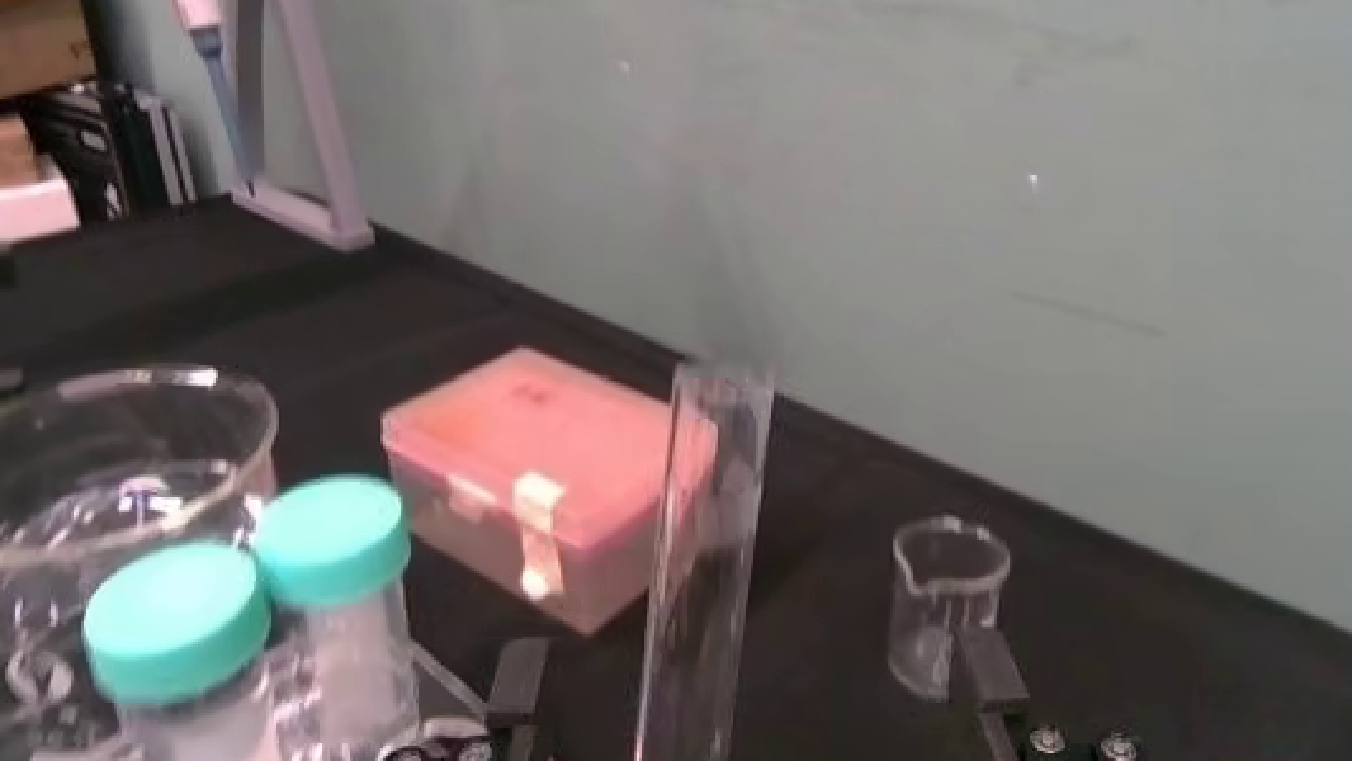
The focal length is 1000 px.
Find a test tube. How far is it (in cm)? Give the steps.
Location: (721, 399)
Edges: (647, 624), (743, 634)
Size in the image = sqrt((743 - 647)**2 + (634 - 624)**2) = 97 px
Physical size ~ 1.8 cm
Depth = focal length * physical size / size in the image = 1000 * 1.8 / 97 = 18.6 cm
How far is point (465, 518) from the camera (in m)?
0.394
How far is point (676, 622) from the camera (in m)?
0.180
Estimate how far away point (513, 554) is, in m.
0.382
